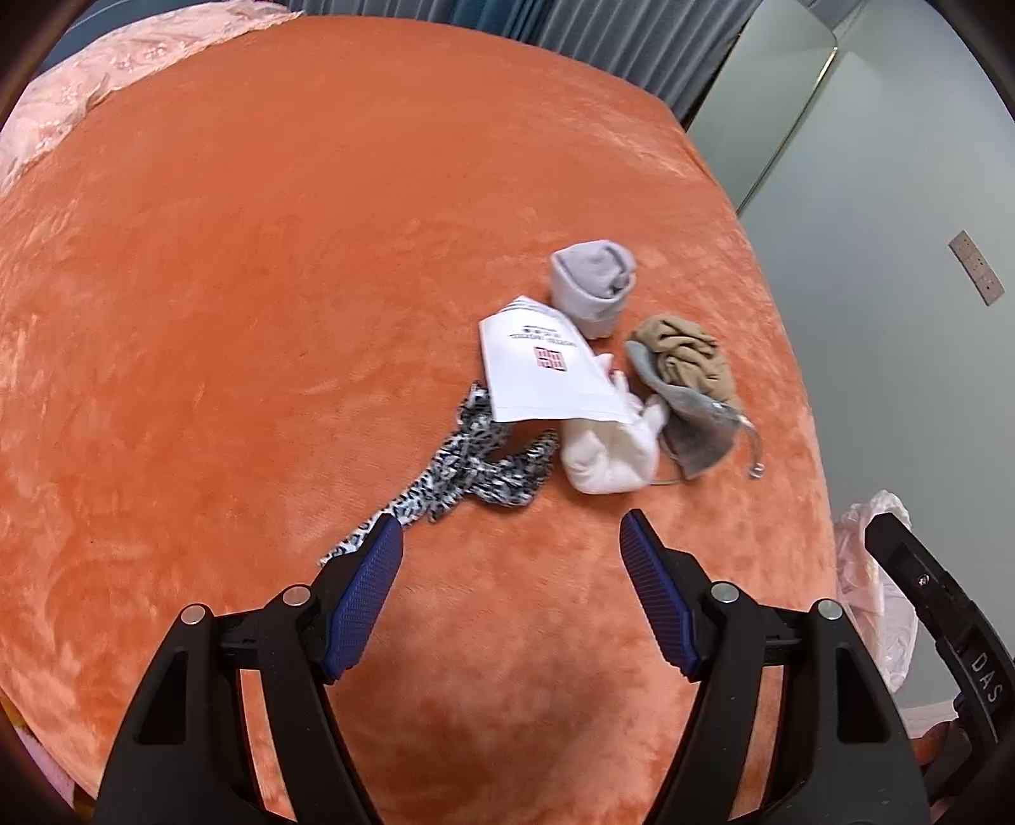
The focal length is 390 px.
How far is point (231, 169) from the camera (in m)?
0.250
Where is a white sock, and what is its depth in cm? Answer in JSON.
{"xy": [611, 457], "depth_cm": 18.9}
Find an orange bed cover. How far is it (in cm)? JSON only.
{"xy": [254, 318], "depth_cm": 19.7}
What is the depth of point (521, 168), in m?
0.360
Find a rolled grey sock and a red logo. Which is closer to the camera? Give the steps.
Rolled grey sock: pixel (592, 285), depth ~ 23.2 cm
Red logo: pixel (546, 368), depth ~ 19.5 cm
Comparison: 19.5 < 23.2
Closer to the camera: red logo
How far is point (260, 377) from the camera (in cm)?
18.3
